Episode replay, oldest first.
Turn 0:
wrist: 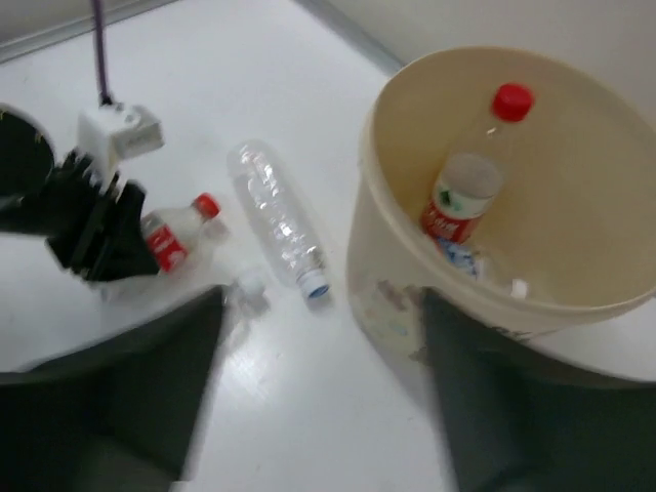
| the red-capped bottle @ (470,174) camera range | 39.1 cm |
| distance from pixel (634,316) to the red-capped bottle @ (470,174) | 30.8 cm |
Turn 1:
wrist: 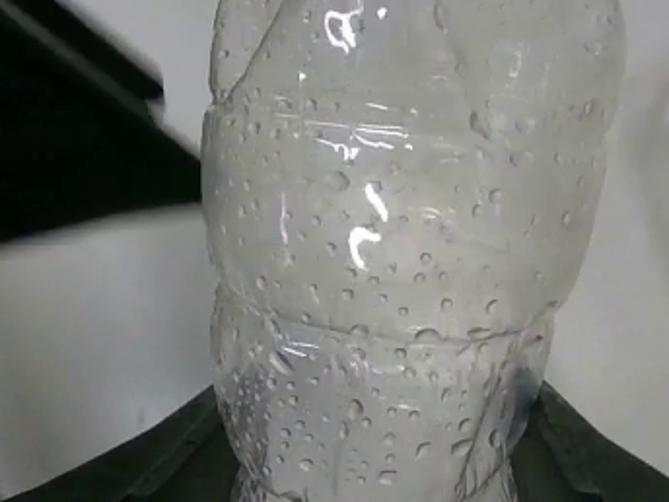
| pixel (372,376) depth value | 11.4 cm |
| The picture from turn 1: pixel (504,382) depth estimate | 12.1 cm |
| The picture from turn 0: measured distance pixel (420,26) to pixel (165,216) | 47.5 cm |
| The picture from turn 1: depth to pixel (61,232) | 19.4 cm |
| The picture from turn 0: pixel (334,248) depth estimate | 49.9 cm |
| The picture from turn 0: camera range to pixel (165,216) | 44.9 cm |
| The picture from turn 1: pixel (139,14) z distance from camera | 46.9 cm |
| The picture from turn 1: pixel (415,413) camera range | 11.5 cm |
